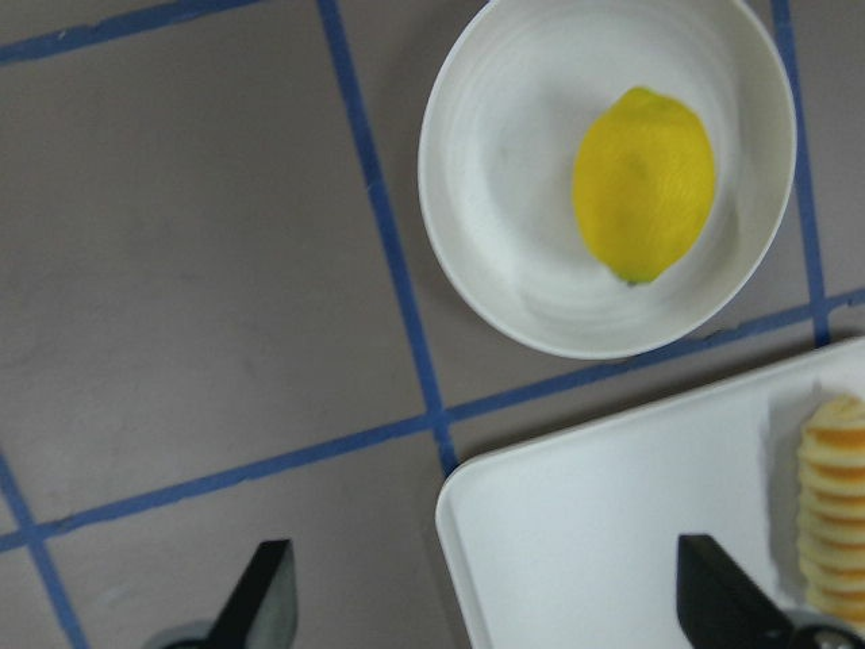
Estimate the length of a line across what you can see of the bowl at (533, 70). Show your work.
True size ≈ 19.4 cm
Opposite edges: (419, 179), (791, 179)
Size in the image = 791 - 419 = 372 px
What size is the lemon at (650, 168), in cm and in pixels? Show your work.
True size ≈ 7.9 cm
Opposite edges: (603, 263), (682, 104)
Size in the image = sqrt((682 - 603)^2 + (263 - 104)^2) = 178 px
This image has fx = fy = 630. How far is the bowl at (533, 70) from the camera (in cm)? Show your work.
Distance = focal length * true size / size in the image = 630 * 19.4 / 372 = 32.9 cm
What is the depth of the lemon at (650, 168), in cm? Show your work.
Distance = focal length * true size / size in the image = 630 * 7.9 / 178 = 28.0 cm
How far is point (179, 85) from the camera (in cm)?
31.0
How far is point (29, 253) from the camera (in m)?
0.319
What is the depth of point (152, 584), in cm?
36.5
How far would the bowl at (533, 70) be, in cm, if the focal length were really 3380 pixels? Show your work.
Distance = focal length * true size / size in the image = 3380 * 19.4 / 372 = 176.3 cm
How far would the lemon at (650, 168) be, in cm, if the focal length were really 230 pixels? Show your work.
Distance = focal length * true size / size in the image = 230 * 7.9 / 178 = 10.2 cm
